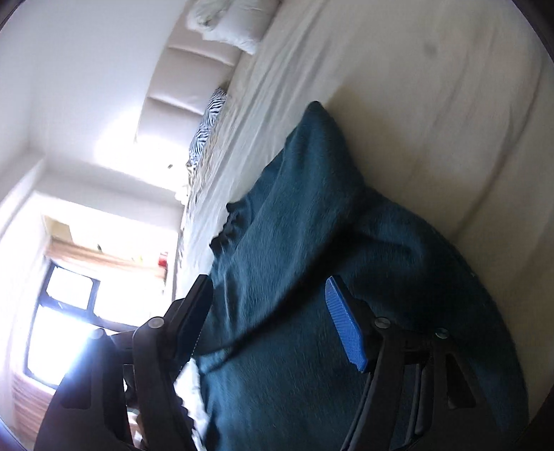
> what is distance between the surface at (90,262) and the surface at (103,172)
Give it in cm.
110.9
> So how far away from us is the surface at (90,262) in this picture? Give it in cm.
193.5
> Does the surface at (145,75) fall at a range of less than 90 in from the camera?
yes
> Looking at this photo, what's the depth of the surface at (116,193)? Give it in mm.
1949
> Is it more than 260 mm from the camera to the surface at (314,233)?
no
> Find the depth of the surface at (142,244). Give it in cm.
213.8
